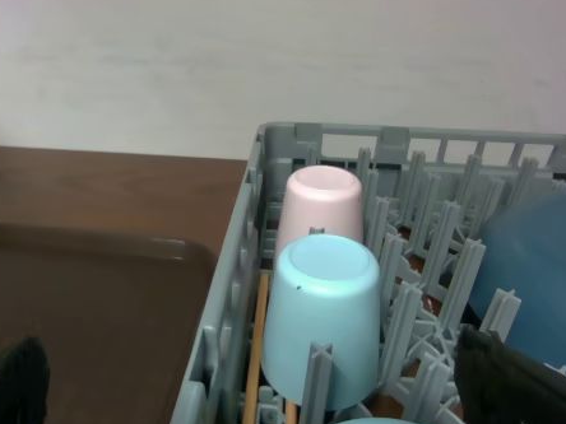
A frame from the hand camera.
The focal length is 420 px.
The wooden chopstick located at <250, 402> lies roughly 0.172 m from the fingertips.
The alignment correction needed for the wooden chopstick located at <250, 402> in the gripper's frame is 0.004 m right and 0.134 m down.
